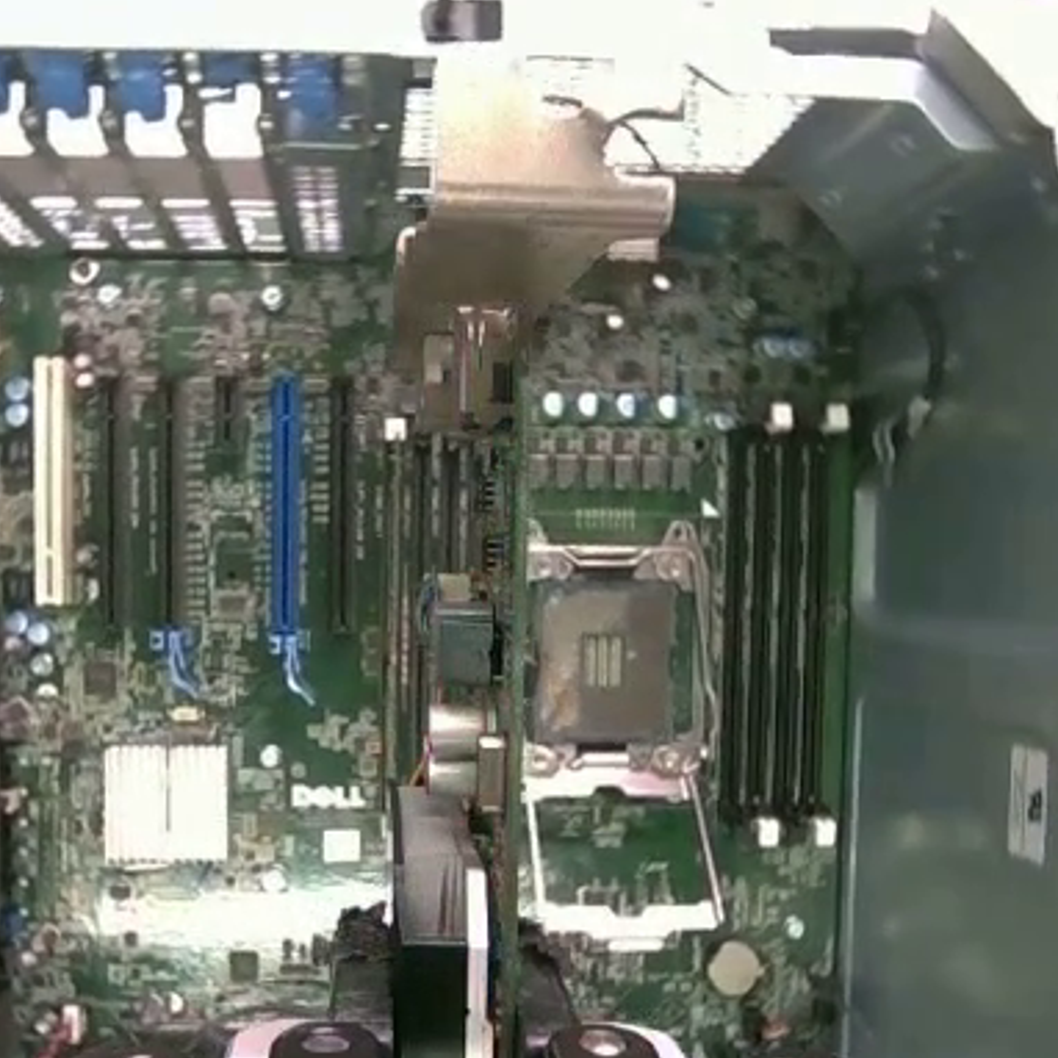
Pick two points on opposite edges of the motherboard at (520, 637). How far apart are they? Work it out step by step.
Actual size ≈ 30.6 cm
Opposite edges: (2, 659), (844, 624)
Size in the image = √((844 - 2)² + (659 - 624)²) = 843 px
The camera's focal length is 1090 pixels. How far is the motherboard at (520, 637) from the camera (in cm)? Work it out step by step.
Distance from the camera = focal length · actual size / size in the image = 1090 · 30.6 / 843 = 39.6 cm
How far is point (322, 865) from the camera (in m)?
0.40
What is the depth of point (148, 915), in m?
0.40
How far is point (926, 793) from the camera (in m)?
0.35
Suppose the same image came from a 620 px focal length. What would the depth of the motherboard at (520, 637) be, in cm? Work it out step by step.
Distance from the camera = focal length · actual size / size in the image = 620 · 30.6 / 843 = 22.5 cm
